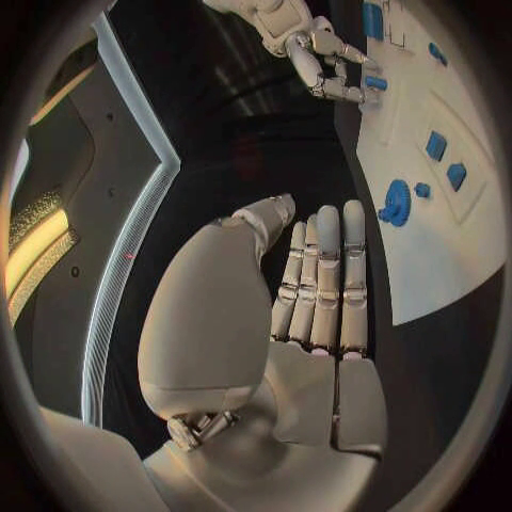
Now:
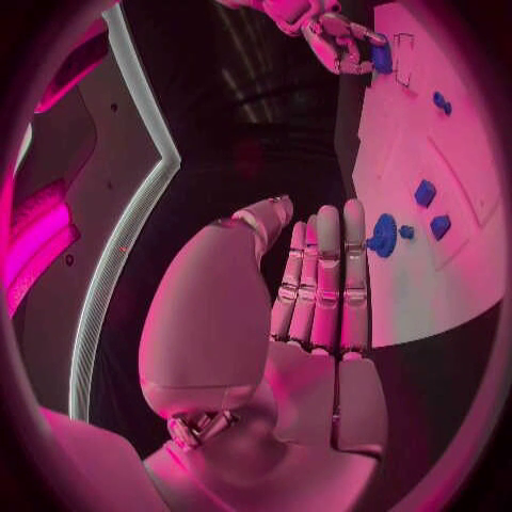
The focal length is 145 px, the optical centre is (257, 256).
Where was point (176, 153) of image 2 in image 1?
[175, 155]
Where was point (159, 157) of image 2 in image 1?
[159, 161]
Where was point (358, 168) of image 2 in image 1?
[362, 141]
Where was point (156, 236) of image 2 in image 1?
[160, 239]
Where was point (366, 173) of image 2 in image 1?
[370, 144]
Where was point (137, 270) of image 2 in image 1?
[143, 275]
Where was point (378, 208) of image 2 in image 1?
[387, 176]
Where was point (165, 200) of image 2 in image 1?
[167, 203]
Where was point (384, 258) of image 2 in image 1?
[399, 227]
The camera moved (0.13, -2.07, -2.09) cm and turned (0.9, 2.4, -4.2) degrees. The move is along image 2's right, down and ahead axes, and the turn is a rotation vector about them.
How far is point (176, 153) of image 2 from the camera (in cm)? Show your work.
In image 1: (175, 155)
Lens distortion: too large to triangulate
Depth ≈ 140.2 cm
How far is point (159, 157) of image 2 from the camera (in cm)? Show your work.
In image 1: (159, 161)
Lens distortion: too large to triangulate
Depth ≈ 125.9 cm
